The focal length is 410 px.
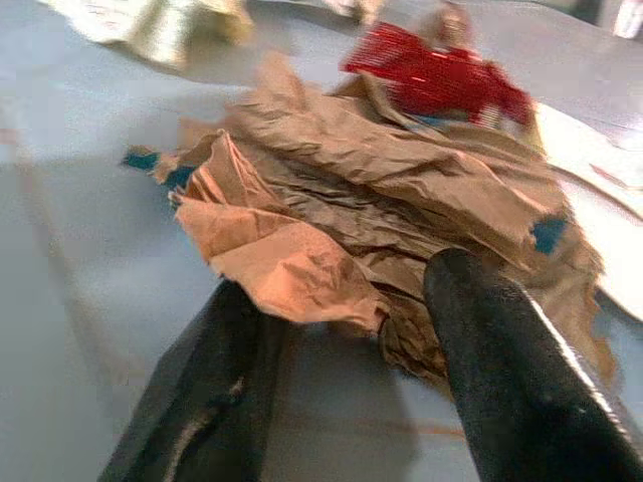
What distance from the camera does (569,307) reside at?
0.125 metres

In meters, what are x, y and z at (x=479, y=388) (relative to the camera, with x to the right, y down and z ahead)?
(0.026, 0.025, 0.067)

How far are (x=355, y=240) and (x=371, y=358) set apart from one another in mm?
32

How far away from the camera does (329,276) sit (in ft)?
0.306

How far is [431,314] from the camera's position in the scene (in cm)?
9.0

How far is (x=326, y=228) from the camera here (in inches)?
4.40

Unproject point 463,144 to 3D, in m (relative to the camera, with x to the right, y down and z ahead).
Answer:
(0.049, -0.031, 0.137)

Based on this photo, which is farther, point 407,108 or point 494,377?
point 407,108

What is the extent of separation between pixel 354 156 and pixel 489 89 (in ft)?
0.245

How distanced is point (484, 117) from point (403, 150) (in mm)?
59

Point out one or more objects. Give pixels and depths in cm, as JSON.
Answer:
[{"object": "crumpled brown paper", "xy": [371, 200], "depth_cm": 11.7}]

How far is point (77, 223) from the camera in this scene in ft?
0.351

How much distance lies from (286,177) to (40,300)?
2.68 inches

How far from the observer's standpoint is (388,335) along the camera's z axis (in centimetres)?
10.8

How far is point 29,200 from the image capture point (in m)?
0.108

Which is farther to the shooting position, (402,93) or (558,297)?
(402,93)

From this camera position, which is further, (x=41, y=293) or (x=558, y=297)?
(x=558, y=297)

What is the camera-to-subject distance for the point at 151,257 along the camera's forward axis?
10.6 centimetres
